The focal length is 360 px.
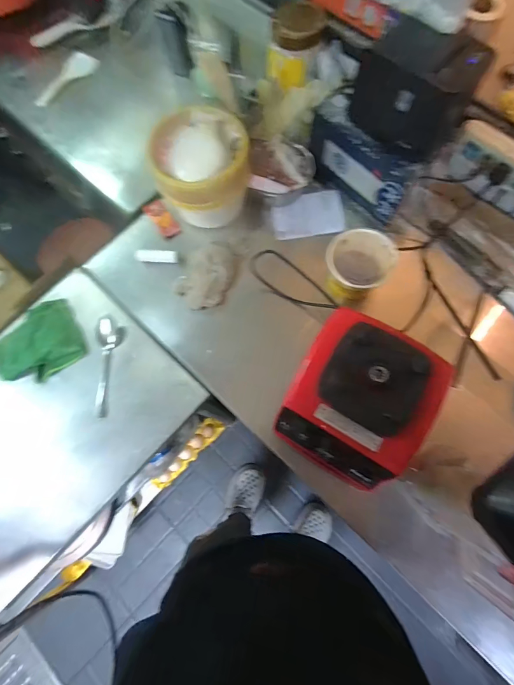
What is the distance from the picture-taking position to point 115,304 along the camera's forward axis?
71.7 centimetres

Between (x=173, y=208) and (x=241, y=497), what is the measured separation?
101.0 cm

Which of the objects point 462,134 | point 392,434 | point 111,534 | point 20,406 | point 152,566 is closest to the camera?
point 392,434

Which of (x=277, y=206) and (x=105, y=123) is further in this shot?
(x=105, y=123)

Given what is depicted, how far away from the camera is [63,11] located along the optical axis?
981 mm

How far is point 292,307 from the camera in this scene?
725 mm

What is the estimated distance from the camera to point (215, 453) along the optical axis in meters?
1.349

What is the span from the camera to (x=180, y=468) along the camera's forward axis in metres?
1.159

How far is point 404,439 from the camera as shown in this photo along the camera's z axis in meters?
0.467

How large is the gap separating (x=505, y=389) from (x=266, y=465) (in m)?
0.926

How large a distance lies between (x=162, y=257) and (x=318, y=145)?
381 mm

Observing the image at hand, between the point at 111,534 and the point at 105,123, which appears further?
the point at 111,534

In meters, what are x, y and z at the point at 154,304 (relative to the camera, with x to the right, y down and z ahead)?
(-0.203, -0.076, 0.708)

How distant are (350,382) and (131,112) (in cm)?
86.6

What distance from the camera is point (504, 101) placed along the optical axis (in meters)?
0.625

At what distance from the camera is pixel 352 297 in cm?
66.3

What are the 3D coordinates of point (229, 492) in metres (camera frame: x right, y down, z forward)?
(-0.098, 0.543, 1.292)

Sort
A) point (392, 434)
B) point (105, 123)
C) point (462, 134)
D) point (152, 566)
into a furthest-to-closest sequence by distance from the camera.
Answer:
point (152, 566)
point (105, 123)
point (462, 134)
point (392, 434)

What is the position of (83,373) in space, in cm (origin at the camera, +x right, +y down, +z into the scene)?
(-33.5, 6.0, 68.8)

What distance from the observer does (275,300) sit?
2.359 feet

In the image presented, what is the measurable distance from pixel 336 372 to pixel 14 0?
122.7 centimetres

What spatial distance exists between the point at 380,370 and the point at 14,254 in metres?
1.837

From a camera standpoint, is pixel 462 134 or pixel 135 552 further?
pixel 135 552
